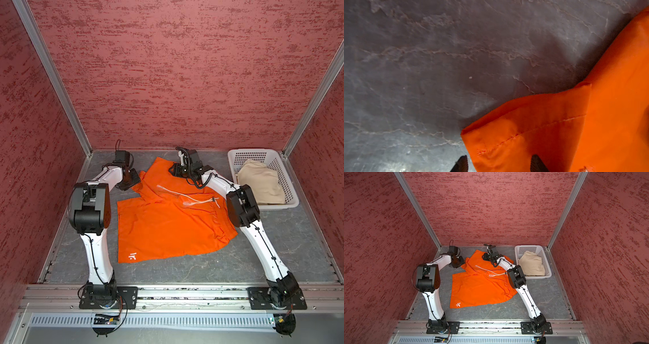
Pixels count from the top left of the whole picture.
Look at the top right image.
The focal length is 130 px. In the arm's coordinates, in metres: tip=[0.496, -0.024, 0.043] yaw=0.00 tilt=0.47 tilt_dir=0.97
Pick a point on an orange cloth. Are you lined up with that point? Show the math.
Orange cloth: at (609, 112)
Where the gripper would land: (494, 155)
Gap right in the picture ≈ 0.124 m
Gap up in the picture ≈ 0.021 m
Picture right, in the arm's axes = (cos(yaw), sin(yaw)) = (cos(0.00), sin(0.00)) = (1.000, 0.000)
Picture up, in the arm's axes = (-sin(yaw), cos(yaw)) = (0.000, 1.000)
Move = gap right × picture right + gap up × picture up = 0.124 × (1.000, 0.000) + 0.021 × (0.000, 1.000) = (0.124, 0.021) m
New position = tip + move = (0.496, -0.024) + (0.124, 0.021) = (0.620, -0.003) m
Length of the move = √(0.124² + 0.021²) = 0.126 m
Lined up (within 0.02 m)? 0.126 ≥ 0.02, so no
